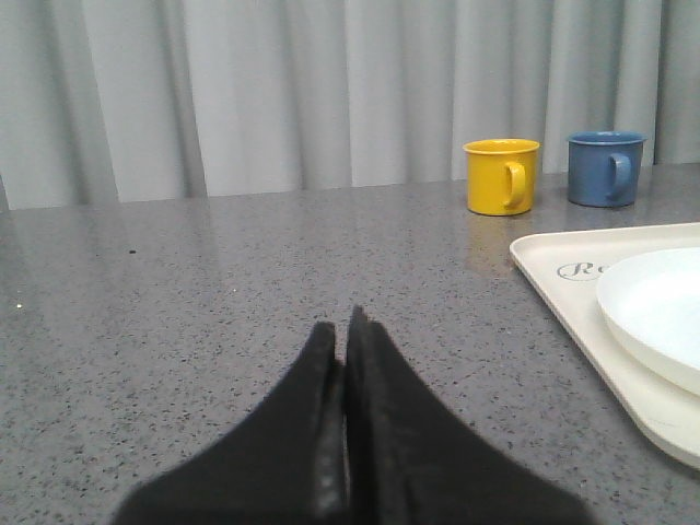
What distance separates the spot at pixel x=517, y=243 from the camera? [m] Digits only.
=> 0.438
how far away is the spot at pixel x=597, y=417 from the spot at pixel x=36, y=307
[m] Digits only.
=> 0.396
Along the viewing direction, how far away is the spot at pixel x=597, y=417? [m] Digits only.
=> 0.250
Estimate how far from the lens the spot at pixel x=39, y=457 is. [m] Digits only.
=> 0.252
Which is closer to where the photo was taken from, the spot at pixel x=398, y=82 or the spot at pixel x=36, y=307?
=> spot at pixel x=36, y=307
